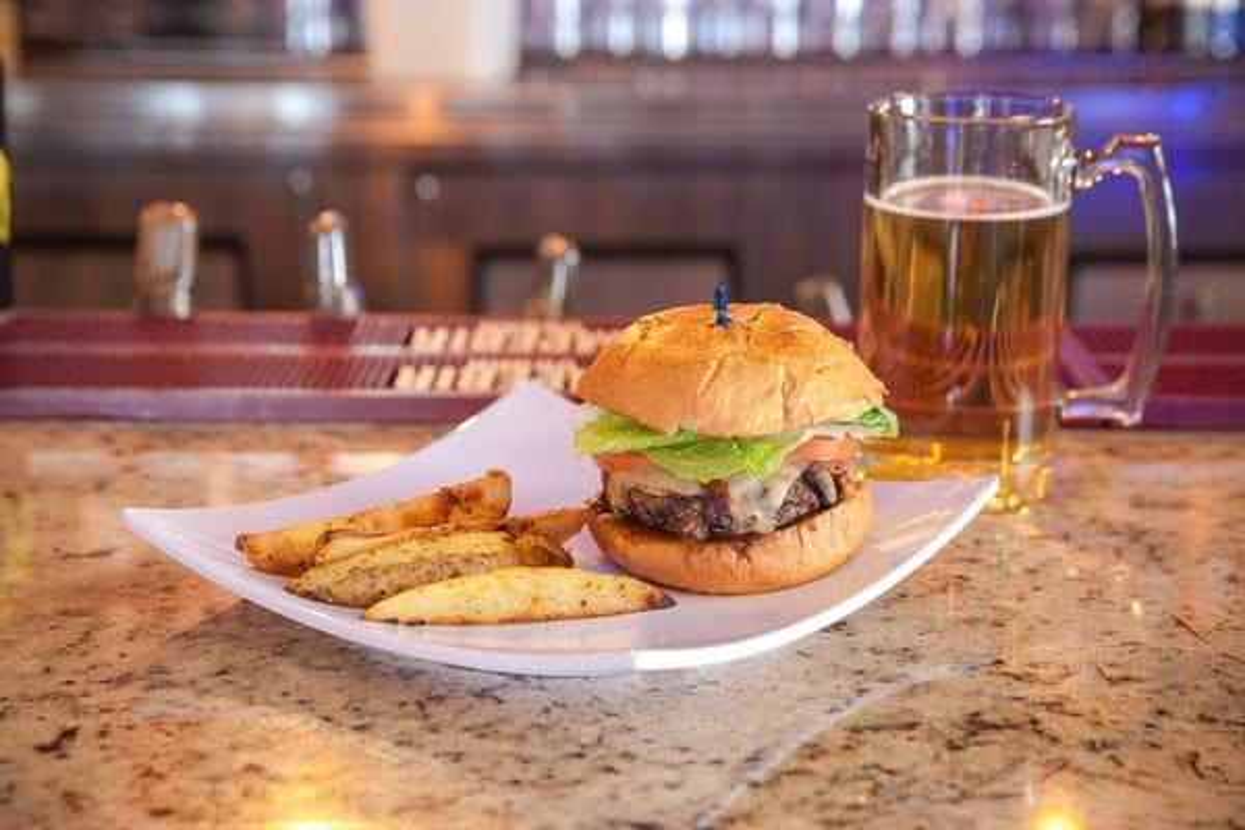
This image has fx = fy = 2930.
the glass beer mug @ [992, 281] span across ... 0.125 meters
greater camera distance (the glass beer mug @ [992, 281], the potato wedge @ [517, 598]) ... the glass beer mug
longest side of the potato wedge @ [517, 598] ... 0.104 meters
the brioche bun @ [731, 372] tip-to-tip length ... 0.106 meters
